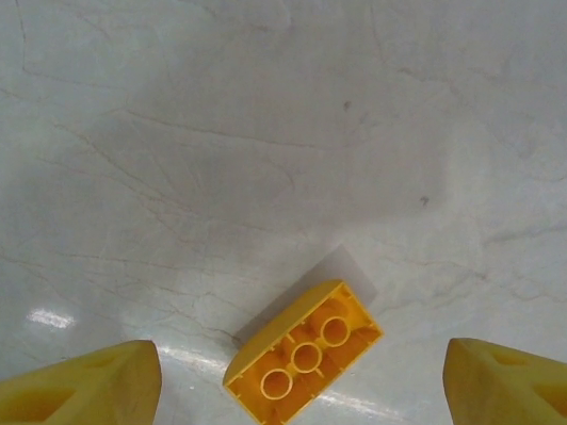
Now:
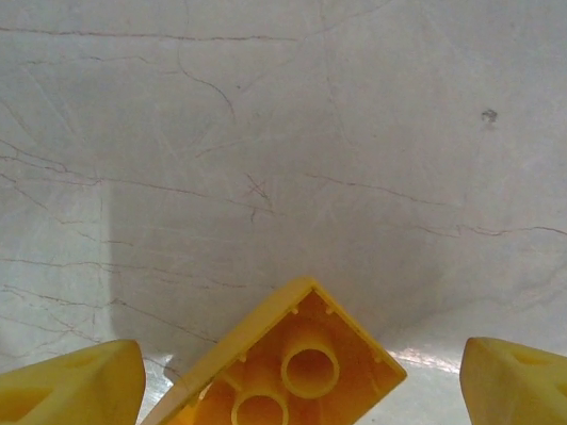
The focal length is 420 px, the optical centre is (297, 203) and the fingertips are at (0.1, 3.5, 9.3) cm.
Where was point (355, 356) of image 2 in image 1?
[359, 323]
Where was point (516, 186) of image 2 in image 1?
[435, 238]
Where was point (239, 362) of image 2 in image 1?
[300, 325]
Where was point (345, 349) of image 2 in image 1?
[354, 319]
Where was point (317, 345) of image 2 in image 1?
[340, 316]
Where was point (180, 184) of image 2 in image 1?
[259, 224]
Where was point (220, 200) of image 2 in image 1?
[280, 235]
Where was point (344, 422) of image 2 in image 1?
[349, 360]
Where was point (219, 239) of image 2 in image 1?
[276, 258]
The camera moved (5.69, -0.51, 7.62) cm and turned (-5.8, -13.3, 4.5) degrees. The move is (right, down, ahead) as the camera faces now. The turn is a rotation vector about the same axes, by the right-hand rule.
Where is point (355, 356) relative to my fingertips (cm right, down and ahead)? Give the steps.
In image 1: (359, 323)
Lens distortion: small
With the camera's turn undone = (359, 323) rotated by (5.8, 13.3, -4.5) degrees = (470, 275)
Disparity in x = 470 - 355 = 115 px
Pixels from centre = 470 - 297 = 173 px
Depth = (focal length × move right - pixels from centre × move ahead) / disparity = (420 × 5.69 - 173 × 7.62) / 115 = (2389.8 - 1318.26) / 115 = 1071.54 / 115 = 9.3 cm
Right of the camera = (x - centre x) × depth / focal length = (355 - 297) × 9.3 / 420 = 1.3 cm
Down from the camera = (y - centre y) × depth / focal length = (356 - 203) × 9.3 / 420 = 3.4 cm
Offset = (right, down, depth) - fingertips = (1.3, 3.4, 9.3) - (0.1, 3.5, 9.3) = (1.2, -0.1, 0.0) cm
Between the fingers? yes
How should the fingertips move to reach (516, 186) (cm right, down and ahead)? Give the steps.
In image 1: (435, 238)
Lens distortion: small
With the camera's turn undone = (435, 238) rotated by (5.8, 13.3, -4.5) degrees = (555, 181)
Disparity in x = 555 - 516 = 39 px
Pixels from centre = 555 - 297 = 258 px
Depth = (focal length × move right - pixels from centre × move ahead) / disparity = (420 × 5.69 - 258 × 7.62) / 39 = (2389.8 - 1965.96) / 39 = 423.84 / 39 = 10.9 cm
Right of the camera = (x - centre x) × depth / focal length = (516 - 297) × 10.9 / 420 = 5.7 cm
Down from the camera = (y - centre y) × depth / focal length = (186 - 203) × 10.9 / 420 = -0.4 cm
Offset = (right, down, depth) - fingertips = (5.7, -0.4, 10.9) - (0.1, 3.5, 9.3) = (5.6, -3.9, 1.6) cm
Between the fingers? no
